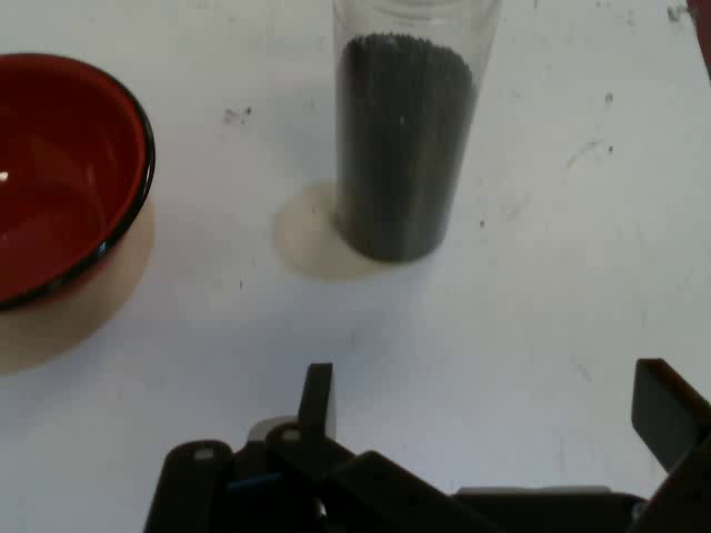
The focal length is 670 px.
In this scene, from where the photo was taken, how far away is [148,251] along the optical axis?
0.371 meters

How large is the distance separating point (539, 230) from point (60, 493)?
27.7 centimetres

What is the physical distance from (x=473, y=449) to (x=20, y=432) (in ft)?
0.701

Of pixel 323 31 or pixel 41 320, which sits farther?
pixel 323 31

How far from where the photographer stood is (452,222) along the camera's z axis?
15.03 inches

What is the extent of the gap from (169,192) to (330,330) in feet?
0.424

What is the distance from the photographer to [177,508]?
0.105 metres

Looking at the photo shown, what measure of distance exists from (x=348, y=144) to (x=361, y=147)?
0.034 ft

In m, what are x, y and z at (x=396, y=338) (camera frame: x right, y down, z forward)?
(0.021, 0.037, 0.345)

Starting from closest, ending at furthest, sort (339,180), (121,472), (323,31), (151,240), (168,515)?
(168,515) < (121,472) < (339,180) < (151,240) < (323,31)

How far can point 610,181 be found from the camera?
0.397 m

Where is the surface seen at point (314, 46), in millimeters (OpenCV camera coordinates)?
(-28, -147, 452)

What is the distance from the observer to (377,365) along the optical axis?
1.108 ft

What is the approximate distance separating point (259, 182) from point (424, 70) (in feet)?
0.550

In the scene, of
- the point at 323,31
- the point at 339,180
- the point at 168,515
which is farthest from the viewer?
the point at 323,31

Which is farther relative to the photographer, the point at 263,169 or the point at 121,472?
the point at 263,169

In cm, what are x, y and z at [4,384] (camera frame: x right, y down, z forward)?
(-17.2, 5.8, 33.2)

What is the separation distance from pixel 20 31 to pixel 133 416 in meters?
0.292

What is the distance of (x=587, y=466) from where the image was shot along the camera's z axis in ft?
1.030

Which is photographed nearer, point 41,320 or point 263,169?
point 41,320

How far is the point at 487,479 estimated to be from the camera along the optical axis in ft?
1.021

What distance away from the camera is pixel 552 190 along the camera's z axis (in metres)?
0.393

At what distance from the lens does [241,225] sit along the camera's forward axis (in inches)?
14.92
